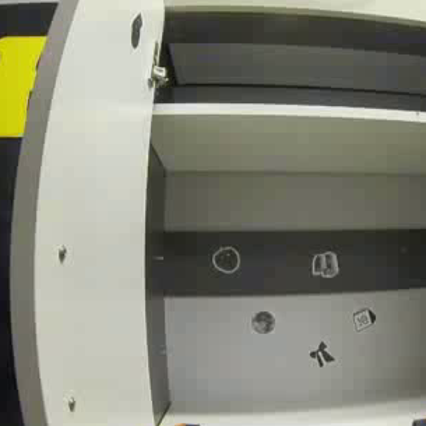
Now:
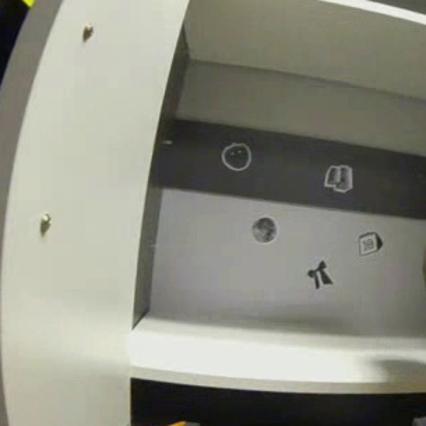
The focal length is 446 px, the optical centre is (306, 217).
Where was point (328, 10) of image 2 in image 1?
[280, 121]
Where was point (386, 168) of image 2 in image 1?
[368, 247]
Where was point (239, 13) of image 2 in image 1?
[200, 131]
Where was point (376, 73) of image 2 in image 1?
[340, 160]
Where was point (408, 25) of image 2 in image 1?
[358, 122]
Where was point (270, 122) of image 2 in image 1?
[251, 220]
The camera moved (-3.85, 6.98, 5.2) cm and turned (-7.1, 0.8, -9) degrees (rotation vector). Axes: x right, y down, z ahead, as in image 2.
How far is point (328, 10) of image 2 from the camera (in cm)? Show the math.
Match in image 1: (280, 121)
Lens distortion: too large to triangulate
Estimated depth ≈ 47.8 cm
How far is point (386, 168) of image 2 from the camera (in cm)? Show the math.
Match in image 1: (368, 247)
Lens distortion: too large to triangulate
Estimated depth ≈ 72.0 cm
